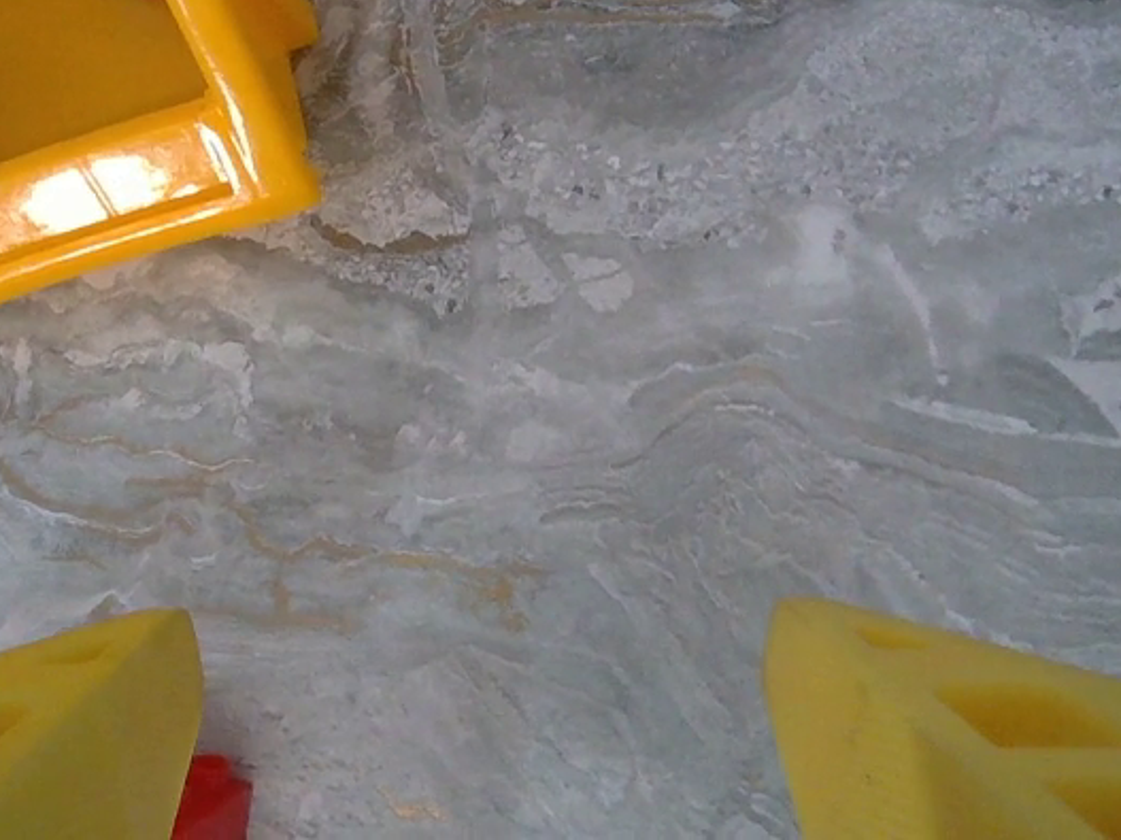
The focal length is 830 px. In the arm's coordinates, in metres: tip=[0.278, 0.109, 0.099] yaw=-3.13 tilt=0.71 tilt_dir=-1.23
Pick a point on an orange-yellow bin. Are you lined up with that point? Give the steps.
Orange-yellow bin: at (13, 126)
Going straight down, the gripper lands at: (588, 584)
Error right in the image ≈ -0.150 m
Error up in the image ≈ 0.121 m
Image right, in the arm's axes = (cos(yaw), sin(yaw)) = (cos(-3.13), sin(-3.13)) = (-1.000, -0.012)
Image up, in the arm's axes = (-sin(yaw), cos(yaw)) = (0.012, -1.000)
Move = error right * image right + error up * image up = -0.150 * (-1.000, -0.012) + 0.121 * (0.012, -1.000) = (0.151, -0.119) m
New position = tip + move = (0.278, 0.109) + (0.151, -0.119) = (0.429, -0.010) m
Length of the move = sqrt(0.151^2 + (-0.119)^2) = 0.192 m
Lined up (within 0.02 m)? 0.192 >= 0.02, so no
